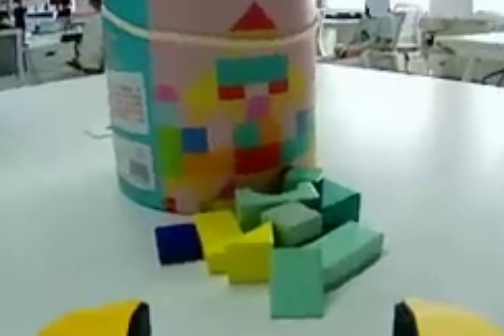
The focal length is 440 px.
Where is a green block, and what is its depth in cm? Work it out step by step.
Pixel: (295, 285)
Edge pixels: (271, 283), (323, 280)
Apparent span = √((323 - 271)² + (283 - 280)²) = 52 px
Actual span ≈ 2.9 cm
Distance from the camera = focal length × actual span / apparent span = 440 × 2.9 / 52 = 24.5 cm
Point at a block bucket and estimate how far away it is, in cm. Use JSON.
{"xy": [206, 36], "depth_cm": 31.0}
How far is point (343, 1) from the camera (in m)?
5.53
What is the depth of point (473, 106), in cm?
67.8
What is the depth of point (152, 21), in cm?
31.2
